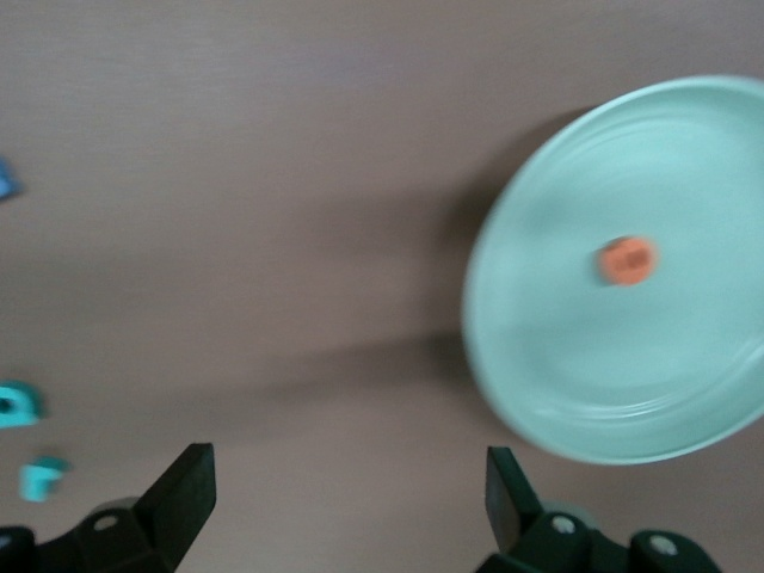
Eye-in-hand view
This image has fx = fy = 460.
**Question:** How far forward until the jaws are level with the mint-green plate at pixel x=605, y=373?
Options: 0.065 m | 0.146 m | 0.097 m | 0.043 m
**Answer:** 0.097 m

**Question:** Camera view: the mint-green plate left or right of the gripper?
Options: right | left
**Answer:** right

